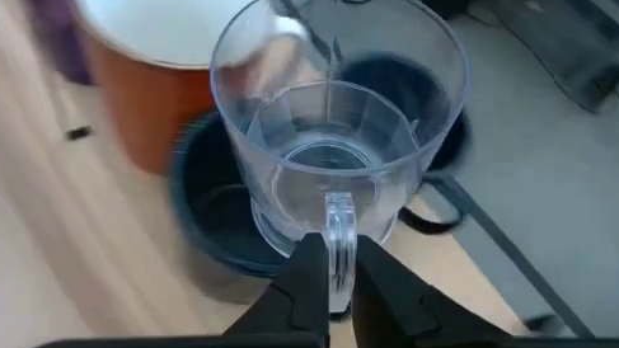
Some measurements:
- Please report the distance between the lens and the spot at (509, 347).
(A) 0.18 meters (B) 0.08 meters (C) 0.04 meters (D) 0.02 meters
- (C) 0.04 meters
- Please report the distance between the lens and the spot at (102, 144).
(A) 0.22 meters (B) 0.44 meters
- (B) 0.44 meters
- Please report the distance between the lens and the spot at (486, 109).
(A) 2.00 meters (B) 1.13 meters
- (A) 2.00 meters
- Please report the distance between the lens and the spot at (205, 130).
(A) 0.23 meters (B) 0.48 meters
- (A) 0.23 meters
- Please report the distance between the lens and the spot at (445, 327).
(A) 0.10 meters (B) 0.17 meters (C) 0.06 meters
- (C) 0.06 meters
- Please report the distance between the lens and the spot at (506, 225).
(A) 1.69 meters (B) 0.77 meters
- (A) 1.69 meters
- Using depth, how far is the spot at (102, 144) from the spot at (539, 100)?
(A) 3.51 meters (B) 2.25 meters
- (B) 2.25 meters
